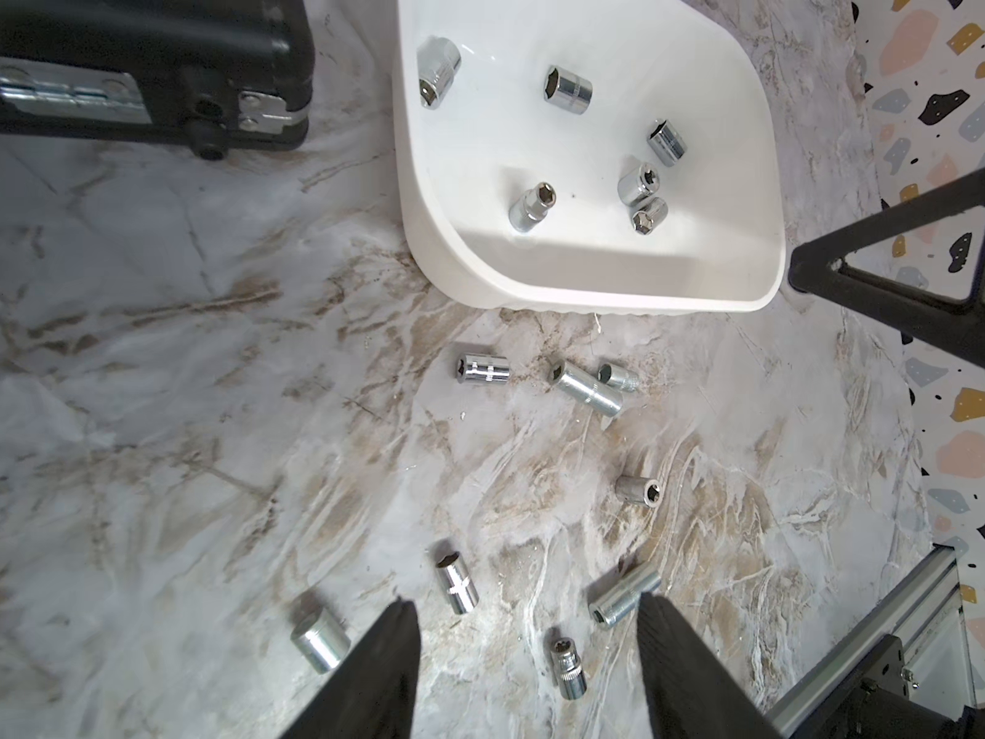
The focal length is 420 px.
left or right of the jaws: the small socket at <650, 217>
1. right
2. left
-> 1.
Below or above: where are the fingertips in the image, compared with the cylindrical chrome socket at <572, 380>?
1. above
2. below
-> 2.
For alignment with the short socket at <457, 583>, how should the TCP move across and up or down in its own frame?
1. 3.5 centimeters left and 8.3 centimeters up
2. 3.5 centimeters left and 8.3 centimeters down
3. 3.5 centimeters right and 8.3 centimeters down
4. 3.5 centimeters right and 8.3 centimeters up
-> 2.
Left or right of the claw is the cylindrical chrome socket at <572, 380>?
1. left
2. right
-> 2.
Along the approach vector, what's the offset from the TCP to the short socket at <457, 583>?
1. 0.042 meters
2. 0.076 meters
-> 2.
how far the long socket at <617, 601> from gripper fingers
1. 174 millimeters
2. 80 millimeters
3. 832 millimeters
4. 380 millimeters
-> 1.
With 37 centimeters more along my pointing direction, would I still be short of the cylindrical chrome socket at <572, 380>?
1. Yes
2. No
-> 2.
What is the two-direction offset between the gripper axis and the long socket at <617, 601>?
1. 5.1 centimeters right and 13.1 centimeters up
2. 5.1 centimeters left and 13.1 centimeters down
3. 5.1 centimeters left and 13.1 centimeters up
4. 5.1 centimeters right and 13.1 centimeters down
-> 4.
